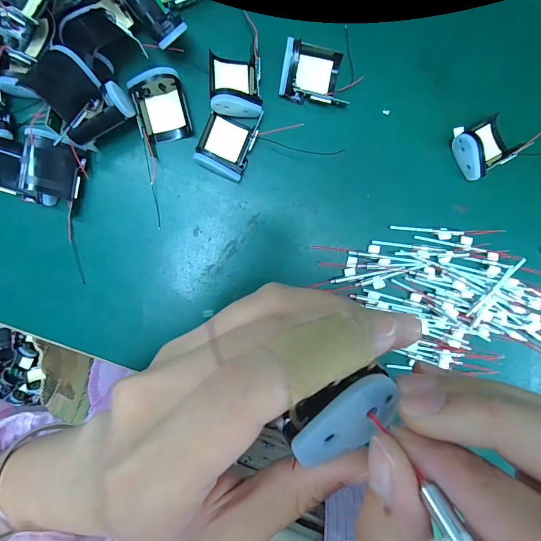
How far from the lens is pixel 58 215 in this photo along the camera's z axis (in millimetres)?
249

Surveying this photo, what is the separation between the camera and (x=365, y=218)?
268 millimetres

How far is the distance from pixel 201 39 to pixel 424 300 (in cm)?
26.0

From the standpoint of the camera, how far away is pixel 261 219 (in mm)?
263

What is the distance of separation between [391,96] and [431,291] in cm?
15.5

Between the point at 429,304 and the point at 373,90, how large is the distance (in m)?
0.17

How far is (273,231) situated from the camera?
266 mm

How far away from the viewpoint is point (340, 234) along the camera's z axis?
0.880 ft

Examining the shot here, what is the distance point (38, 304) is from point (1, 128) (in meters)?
0.12

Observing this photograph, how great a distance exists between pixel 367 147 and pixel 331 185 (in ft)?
0.13

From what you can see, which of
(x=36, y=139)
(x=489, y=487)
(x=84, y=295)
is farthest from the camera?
(x=84, y=295)

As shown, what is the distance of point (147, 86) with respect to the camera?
0.781 feet

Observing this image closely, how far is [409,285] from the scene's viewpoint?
0.897 feet

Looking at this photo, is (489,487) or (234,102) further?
(234,102)

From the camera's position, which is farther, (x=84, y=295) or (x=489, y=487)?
(x=84, y=295)

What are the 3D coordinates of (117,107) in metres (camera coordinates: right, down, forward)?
(-0.097, -0.103, 0.217)

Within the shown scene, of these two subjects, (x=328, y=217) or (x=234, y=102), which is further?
(x=328, y=217)

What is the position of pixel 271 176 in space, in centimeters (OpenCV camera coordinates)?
(0.1, -7.2, 26.1)

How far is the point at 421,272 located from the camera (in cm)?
27.2

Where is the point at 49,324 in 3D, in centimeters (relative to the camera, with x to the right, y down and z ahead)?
(-16.1, 4.0, 24.9)

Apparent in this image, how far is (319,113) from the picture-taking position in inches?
10.22

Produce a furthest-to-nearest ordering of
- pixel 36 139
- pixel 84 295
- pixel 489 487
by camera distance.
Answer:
1. pixel 84 295
2. pixel 36 139
3. pixel 489 487

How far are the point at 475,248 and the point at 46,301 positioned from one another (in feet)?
1.09
